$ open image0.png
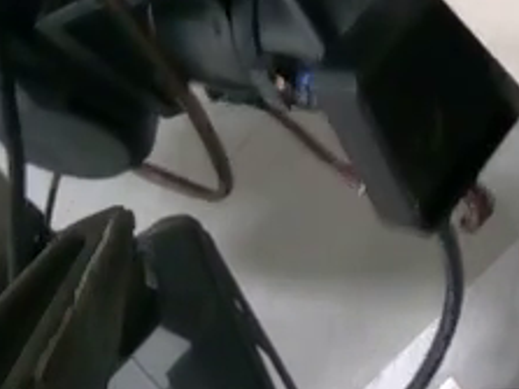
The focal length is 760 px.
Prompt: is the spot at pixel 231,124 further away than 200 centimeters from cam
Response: No

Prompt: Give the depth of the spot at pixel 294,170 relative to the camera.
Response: 73.5 centimeters

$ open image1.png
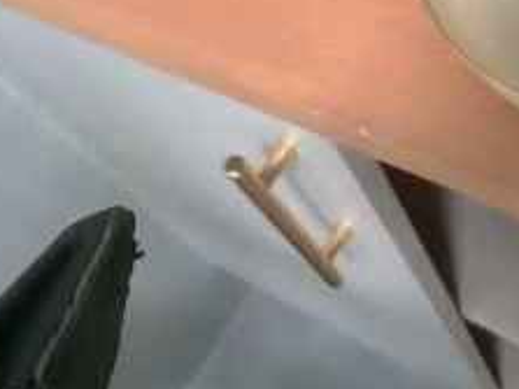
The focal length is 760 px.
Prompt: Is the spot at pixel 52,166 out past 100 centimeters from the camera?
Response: No

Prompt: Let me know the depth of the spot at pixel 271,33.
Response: 27.3 centimeters

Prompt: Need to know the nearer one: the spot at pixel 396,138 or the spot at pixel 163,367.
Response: The spot at pixel 396,138

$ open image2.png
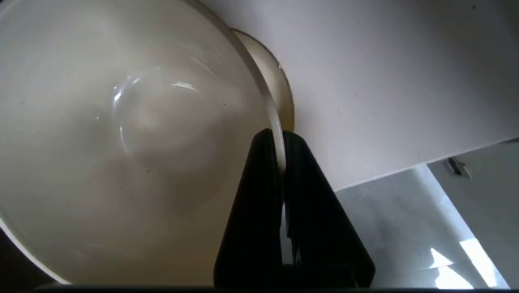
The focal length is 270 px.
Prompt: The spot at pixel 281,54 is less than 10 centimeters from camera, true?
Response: No

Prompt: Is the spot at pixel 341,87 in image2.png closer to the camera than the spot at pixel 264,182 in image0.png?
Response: Yes

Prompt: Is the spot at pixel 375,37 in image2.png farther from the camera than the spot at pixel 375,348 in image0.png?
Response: No

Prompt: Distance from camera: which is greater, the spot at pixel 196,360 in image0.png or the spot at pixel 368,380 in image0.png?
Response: The spot at pixel 368,380 in image0.png

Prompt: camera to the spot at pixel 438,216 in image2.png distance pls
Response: 51.5 centimeters

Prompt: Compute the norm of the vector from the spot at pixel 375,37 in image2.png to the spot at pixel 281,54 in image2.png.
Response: 6.0 centimeters

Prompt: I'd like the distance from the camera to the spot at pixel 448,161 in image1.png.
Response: 22.2 centimeters

